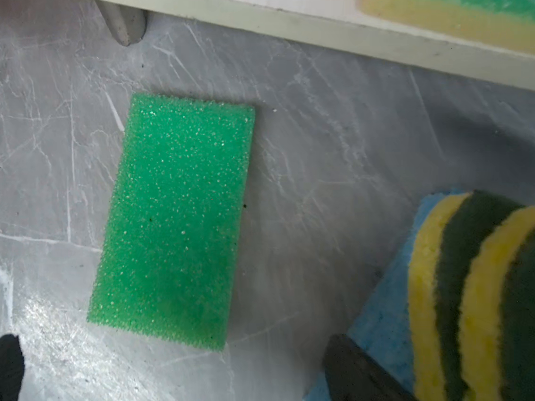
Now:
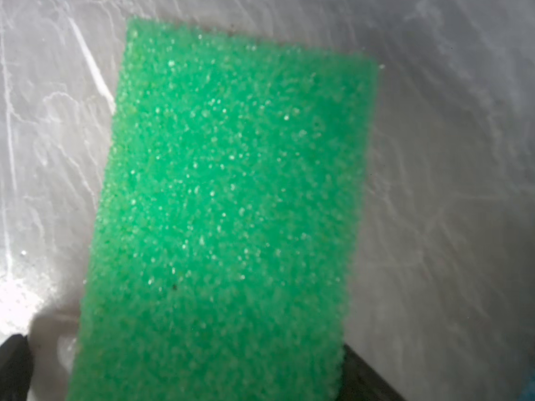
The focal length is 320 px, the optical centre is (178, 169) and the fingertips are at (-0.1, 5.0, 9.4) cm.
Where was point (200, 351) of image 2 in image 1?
[162, 252]
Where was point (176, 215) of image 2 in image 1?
[152, 185]
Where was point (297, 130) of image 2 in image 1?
[213, 142]
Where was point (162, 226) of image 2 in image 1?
[145, 190]
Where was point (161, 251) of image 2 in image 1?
[144, 203]
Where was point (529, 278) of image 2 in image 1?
[369, 231]
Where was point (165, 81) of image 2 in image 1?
[149, 121]
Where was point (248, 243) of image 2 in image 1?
[188, 198]
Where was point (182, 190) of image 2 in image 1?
[155, 173]
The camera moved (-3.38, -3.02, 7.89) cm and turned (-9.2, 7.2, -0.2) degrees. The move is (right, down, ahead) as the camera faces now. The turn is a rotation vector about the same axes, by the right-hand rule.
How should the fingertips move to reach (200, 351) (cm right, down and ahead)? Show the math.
In image 1: (162, 252)
Lens distortion: small
Corrected for the turn = (162, 252) rotated by (9.2, -7.2, 0.2) degrees = (122, 200)
Parallax in y = 200 - 351 = -151 px
Pixels from centre = 200 - 169 = 31 px
Depth = (focal length * move down - pixels from centre * move ahead) / parallax = (320 * (-3.02) - 31 * 7.89) / (-151) = (-966.4 - 244.59) / (-151) = -1210.99 / (-151) = 8.0 cm
Right of the camera ≈ 0.6 cm
Down from the camera ≈ 4.3 cm
From the fingertips = (right, down, depth) - fingertips = (0.6, 4.3, 8.0) - (-0.1, 5.0, 9.4) = (0.7, -0.7, -1.4) cm
Is that point where the fingertips would close? maybe
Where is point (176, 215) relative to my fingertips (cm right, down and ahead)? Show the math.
In image 1: (152, 185)
Lens distortion: small
Corrected for the turn = (152, 185) rotated by (9.2, -7.2, 0.2) degrees = (111, 133)
Parallax in y = 133 - 215 = -82 px
Pixels from centre = 133 - 169 = -36 px
Depth = (focal length * move down - pixels from centre * move ahead) / parallax = (320 * (-3.02) - (-36) * 7.89) / (-82) = (-966.4 - (-284.04)) / (-82) = -682.36 / (-82) = 8.3 cm
Right of the camera = (x - centre x) * depth / focal length = (176 - 178) * 8.3 / 320 = -0.1 cm
Down from the camera = (y - centre y) * depth / focal length = (215 - 169) * 8.3 / 320 = 1.2 cm
From the fingertips = (right, down, depth) - fingertips = (-0.1, 1.2, 8.3) - (-0.1, 5.0, 9.4) = (0.0, -3.8, -1.1) cm
Is that point where the fingertips would close? no
